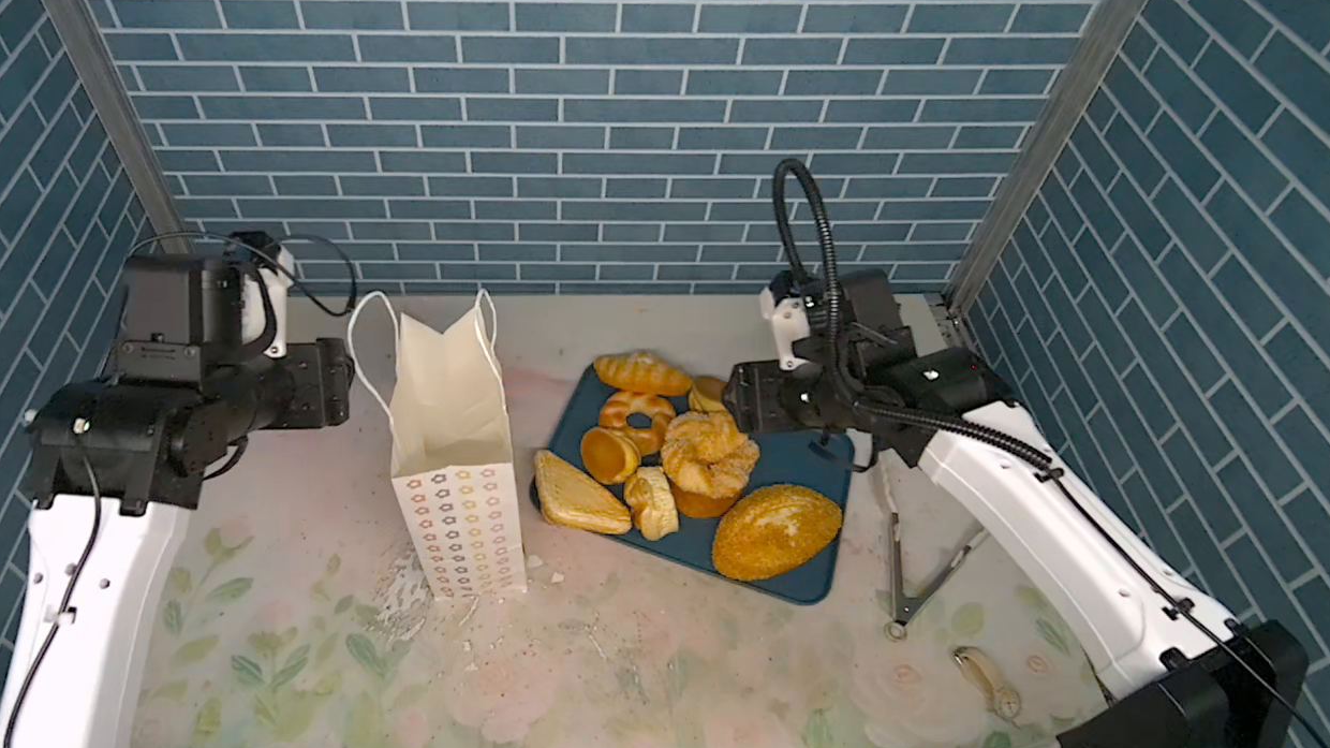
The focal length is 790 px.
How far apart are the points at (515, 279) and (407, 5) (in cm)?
46.1
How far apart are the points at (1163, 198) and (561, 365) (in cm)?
74.9
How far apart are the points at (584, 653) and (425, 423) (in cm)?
32.7
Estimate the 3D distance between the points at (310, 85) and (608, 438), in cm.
59.0
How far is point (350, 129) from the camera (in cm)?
105.8
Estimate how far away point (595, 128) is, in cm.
105.3
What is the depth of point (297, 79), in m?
1.01
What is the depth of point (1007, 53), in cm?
97.6
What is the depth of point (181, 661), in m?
0.89
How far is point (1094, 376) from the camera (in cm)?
97.5
